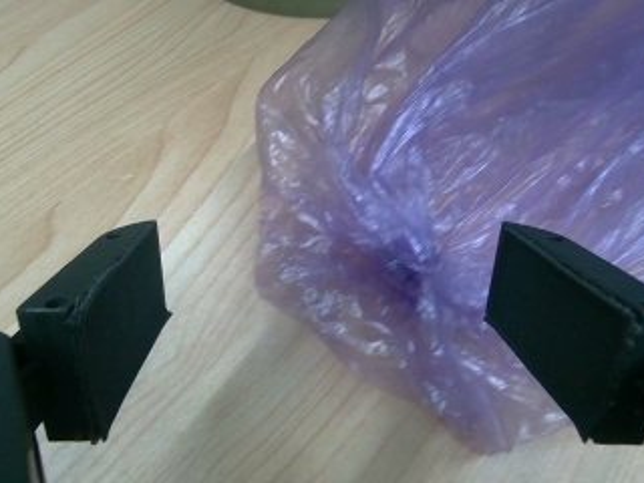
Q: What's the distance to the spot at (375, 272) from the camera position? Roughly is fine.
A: 14 cm
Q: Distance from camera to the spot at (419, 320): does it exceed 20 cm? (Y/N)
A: N
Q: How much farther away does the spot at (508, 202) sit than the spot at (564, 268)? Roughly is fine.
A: 7 cm
